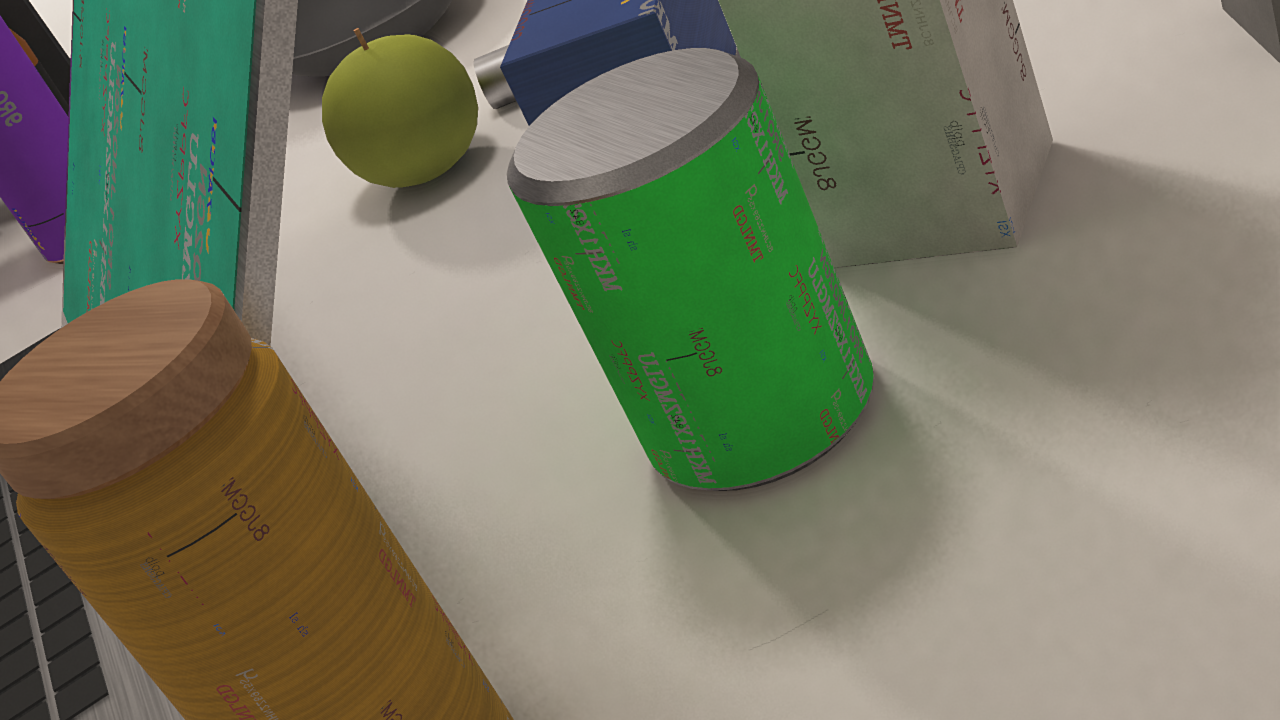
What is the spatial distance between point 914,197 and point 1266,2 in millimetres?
137

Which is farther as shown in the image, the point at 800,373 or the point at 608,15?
the point at 608,15

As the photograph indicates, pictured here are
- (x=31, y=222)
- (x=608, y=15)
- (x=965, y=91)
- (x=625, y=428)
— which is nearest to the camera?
(x=965, y=91)

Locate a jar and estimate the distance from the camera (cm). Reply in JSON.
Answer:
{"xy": [222, 522], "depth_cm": 31.1}

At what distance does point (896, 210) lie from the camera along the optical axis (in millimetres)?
497

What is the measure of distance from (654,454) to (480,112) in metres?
0.366

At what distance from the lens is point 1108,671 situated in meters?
0.343

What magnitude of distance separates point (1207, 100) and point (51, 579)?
431 millimetres

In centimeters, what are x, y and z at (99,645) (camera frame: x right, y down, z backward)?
(-17.4, 9.2, -49.3)

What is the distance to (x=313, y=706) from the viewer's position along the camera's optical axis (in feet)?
1.099

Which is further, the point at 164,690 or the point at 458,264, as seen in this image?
the point at 458,264

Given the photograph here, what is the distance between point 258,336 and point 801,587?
157mm

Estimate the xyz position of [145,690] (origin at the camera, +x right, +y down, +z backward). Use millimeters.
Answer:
(-150, 100, -463)

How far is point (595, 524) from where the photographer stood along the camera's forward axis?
0.461m

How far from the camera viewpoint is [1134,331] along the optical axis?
0.434m

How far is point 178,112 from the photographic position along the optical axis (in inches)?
18.43

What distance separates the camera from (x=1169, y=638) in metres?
0.344

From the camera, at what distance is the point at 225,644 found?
0.322 metres
